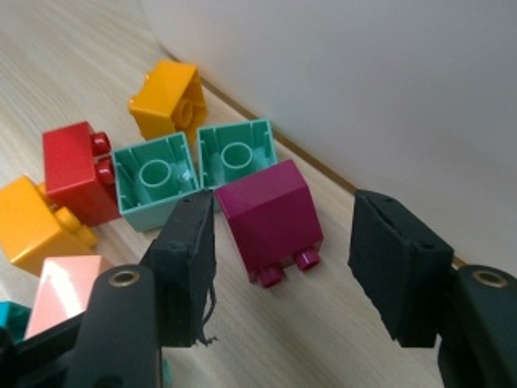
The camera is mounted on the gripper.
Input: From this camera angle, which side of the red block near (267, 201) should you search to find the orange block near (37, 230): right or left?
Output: left
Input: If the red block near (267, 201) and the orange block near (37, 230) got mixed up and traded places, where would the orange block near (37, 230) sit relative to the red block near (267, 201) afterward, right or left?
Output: right
